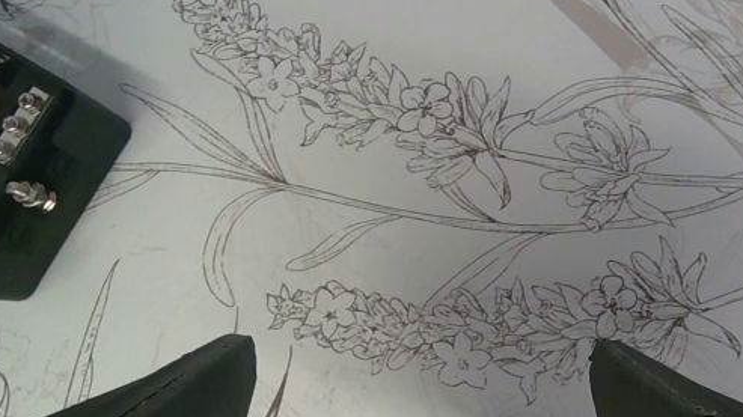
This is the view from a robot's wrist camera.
L/R of the box near column 5, row 172 w.r.t. gripper: left
fingertip plane to the box near column 5, row 172: 8.1 cm
